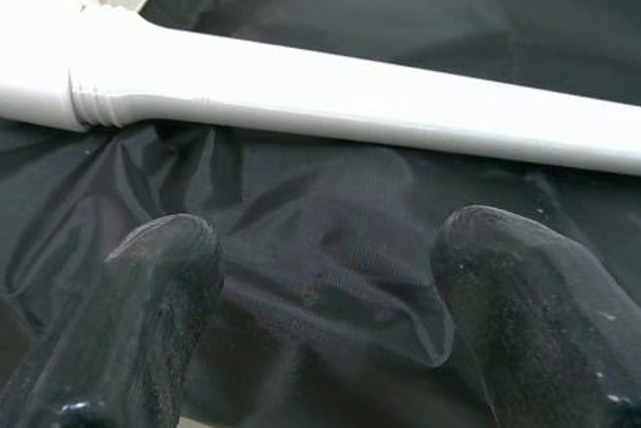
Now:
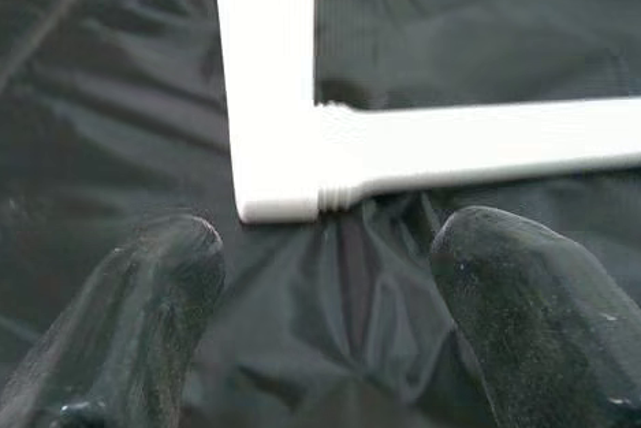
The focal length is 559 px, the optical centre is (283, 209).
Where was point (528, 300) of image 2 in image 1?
on the gripper
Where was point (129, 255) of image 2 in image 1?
on the gripper
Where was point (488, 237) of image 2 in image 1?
on the gripper
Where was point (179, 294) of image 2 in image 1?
on the gripper
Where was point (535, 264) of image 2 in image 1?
on the gripper
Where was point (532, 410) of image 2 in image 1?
on the gripper
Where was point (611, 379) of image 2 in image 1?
on the gripper
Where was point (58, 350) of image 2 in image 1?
on the gripper
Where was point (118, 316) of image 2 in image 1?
on the gripper
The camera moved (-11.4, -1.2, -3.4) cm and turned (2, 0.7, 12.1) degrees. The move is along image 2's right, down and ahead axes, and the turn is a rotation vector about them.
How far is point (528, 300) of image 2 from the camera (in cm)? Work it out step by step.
In image 1: it moves with the camera, so can't triangulate
Depth ≈ 7.1 cm
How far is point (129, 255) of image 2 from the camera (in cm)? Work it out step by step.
In image 1: it moves with the camera, so can't triangulate
Depth ≈ 8.0 cm
